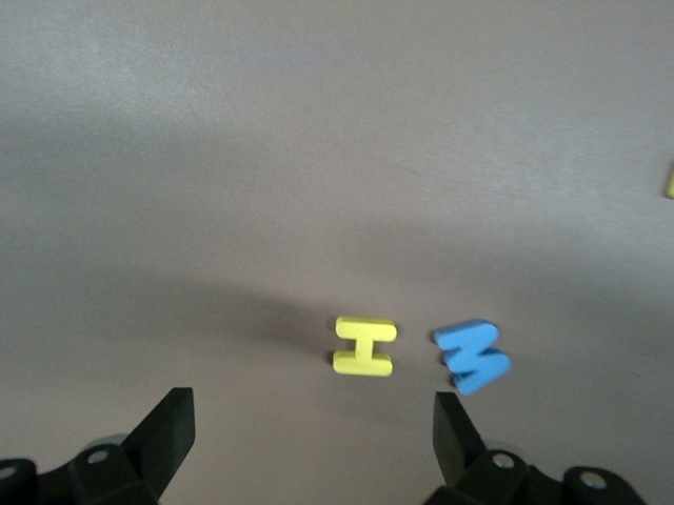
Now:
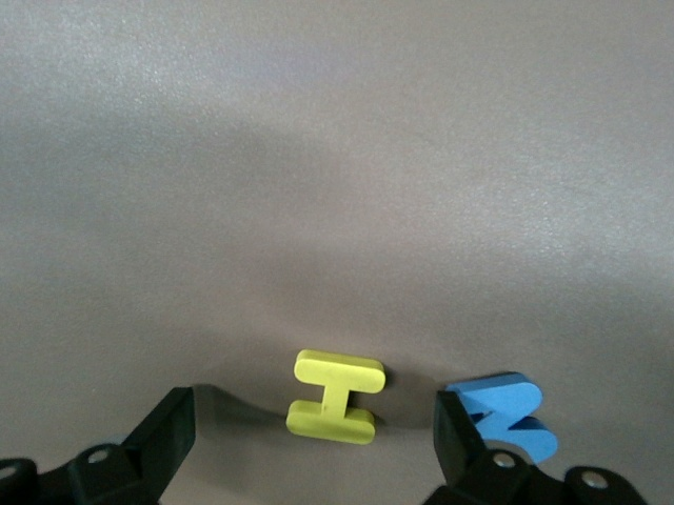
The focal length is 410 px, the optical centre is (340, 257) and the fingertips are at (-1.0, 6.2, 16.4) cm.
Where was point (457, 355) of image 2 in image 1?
[442, 311]
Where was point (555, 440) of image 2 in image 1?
[508, 361]
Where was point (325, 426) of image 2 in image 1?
[359, 366]
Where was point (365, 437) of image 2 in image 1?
[387, 371]
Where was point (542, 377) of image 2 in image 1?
[499, 320]
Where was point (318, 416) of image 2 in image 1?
[354, 360]
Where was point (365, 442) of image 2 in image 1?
[387, 374]
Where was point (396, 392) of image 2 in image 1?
[404, 339]
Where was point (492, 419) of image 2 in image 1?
[466, 350]
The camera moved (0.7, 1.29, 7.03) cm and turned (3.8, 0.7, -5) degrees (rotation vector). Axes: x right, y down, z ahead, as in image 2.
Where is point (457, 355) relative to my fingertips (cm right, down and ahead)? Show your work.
In image 1: (442, 311)
Lens distortion: small
With the camera's turn undone = (442, 311) rotated by (-3.8, -0.7, 5) degrees = (432, 347)
Shift in x = 432 − 457 = -25 px
Pixels from centre = 432 − 340 = 92 px
Depth = (focal length × move right − pixels from centre × move ahead) / shift = (410 × 0.7 − 92 × 7.03) / (-25) = (287 − 646.76) / (-25) = -359.76 / (-25) = 14.4 cm
Right of the camera = (x − centre x) × depth / focal length = (457 − 340) × 14.4 / 410 = 4.1 cm
Down from the camera = (y − centre y) × depth / focal length = (355 − 257) × 14.4 / 410 = 3.4 cm
From the fingertips = (right, down, depth) − fingertips = (4.1, 3.4, 14.4) − (-1.0, 6.2, 16.4) = (5.1, -2.8, -2.0) cm
Between the fingers? no
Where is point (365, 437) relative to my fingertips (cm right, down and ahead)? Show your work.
In image 1: (387, 371)
Lens distortion: small
With the camera's turn undone = (387, 371) rotated by (-3.8, -0.7, 5) degrees = (371, 404)
Shift in y = 404 − 437 = -33 px
Pixels from centre = 404 − 257 = 147 px
Depth = (focal length × move down − pixels from centre × move ahead) / shift = (410 × 1.29 − 147 × 7.03) / (-33) = (528.9 − 1033.41) / (-33) = -504.51 / (-33) = 15.3 cm
Right of the camera = (x − centre x) × depth / focal length = (365 − 340) × 15.3 / 410 = 0.9 cm
Down from the camera = (y − centre y) × depth / focal length = (437 − 257) × 15.3 / 410 = 6.7 cm
From the fingertips = (right, down, depth) − fingertips = (0.9, 6.7, 15.3) − (-1.0, 6.2, 16.4) = (1.9, 0.5, -1.1) cm
Between the fingers? yes
